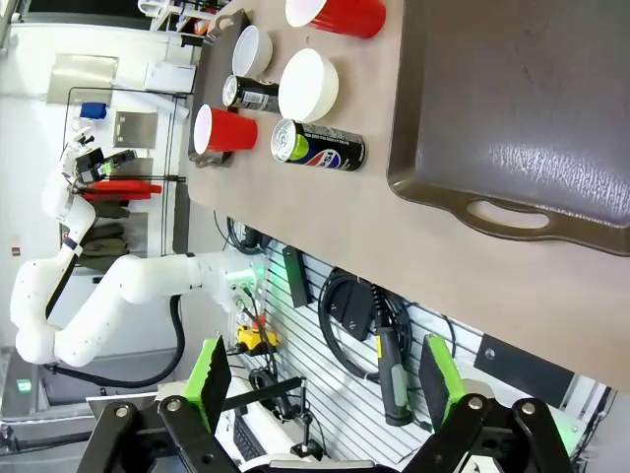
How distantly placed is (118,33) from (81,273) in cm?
281.9

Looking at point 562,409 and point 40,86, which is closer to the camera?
point 562,409

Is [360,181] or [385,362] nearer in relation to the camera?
[360,181]

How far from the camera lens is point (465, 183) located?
342mm

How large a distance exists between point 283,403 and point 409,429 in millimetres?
424

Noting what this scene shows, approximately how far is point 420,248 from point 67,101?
419.4cm

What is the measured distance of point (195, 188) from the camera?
1.013 m

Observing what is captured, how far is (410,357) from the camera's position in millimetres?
587

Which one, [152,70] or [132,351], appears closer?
[152,70]

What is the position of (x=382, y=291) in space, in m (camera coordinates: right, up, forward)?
(0.117, -0.082, 0.619)

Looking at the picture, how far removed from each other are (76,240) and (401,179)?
0.978 meters

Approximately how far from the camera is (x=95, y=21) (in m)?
2.916

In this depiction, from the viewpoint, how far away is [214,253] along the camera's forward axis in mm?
989

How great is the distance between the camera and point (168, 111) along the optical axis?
145.57 inches

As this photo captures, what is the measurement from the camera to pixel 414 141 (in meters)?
0.386

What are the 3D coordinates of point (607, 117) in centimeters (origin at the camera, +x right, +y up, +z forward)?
(24.7, 10.7, 21.5)

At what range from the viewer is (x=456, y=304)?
36.0cm

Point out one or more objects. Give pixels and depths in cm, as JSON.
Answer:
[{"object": "slatted panel", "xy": [336, 371], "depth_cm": 75.5}]
